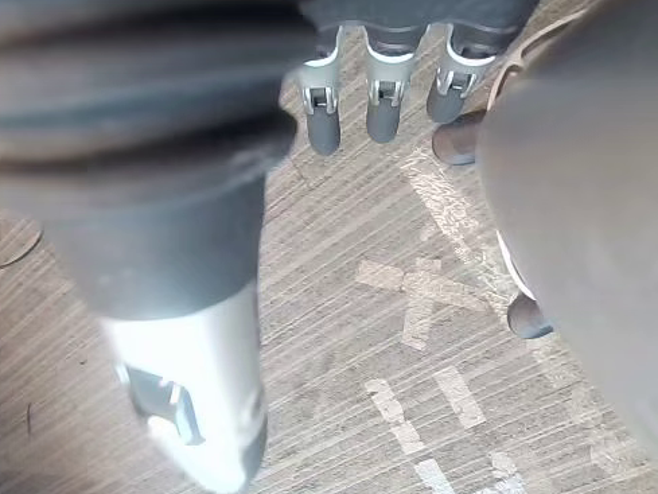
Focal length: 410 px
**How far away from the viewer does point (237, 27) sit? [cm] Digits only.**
4.9

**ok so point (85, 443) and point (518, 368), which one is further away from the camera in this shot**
point (85, 443)

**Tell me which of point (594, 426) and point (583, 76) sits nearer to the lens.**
point (583, 76)

